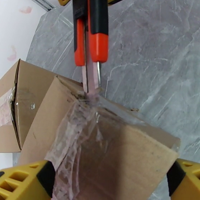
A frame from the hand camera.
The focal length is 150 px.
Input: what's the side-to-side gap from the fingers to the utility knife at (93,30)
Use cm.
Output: Best guess: 1.5 cm to the left.
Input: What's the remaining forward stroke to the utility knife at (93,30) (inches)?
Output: About 1.9 in, forward only.
